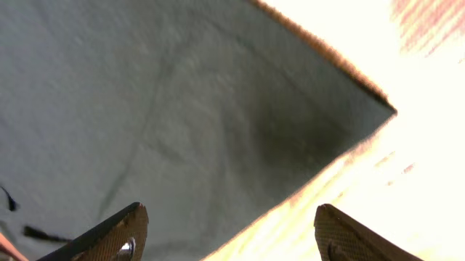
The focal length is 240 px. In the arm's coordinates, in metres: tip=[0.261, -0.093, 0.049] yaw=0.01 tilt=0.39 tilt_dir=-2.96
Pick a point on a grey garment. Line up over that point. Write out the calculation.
Grey garment: at (178, 111)
Going straight down, the gripper lands at: (266, 145)
Error right in the image: about -0.062 m
Error up in the image: about 0.012 m
Image right, in the arm's axes = (cos(yaw), sin(yaw)) = (cos(0.01), sin(0.01)) = (1.000, 0.010)
Image up, in the arm's axes = (-sin(yaw), cos(yaw)) = (-0.010, 1.000)
Move = error right * image right + error up * image up = -0.062 * (1.000, 0.010) + 0.012 * (-0.010, 1.000) = (-0.062, 0.011) m
Target = tip + move = (0.261, -0.093) + (-0.062, 0.011) = (0.199, -0.082) m
Distance to move = sqrt((-0.062)^2 + 0.011^2) = 0.063 m
Lined up already (within 0.02 m)? 0.063 >= 0.02, so no
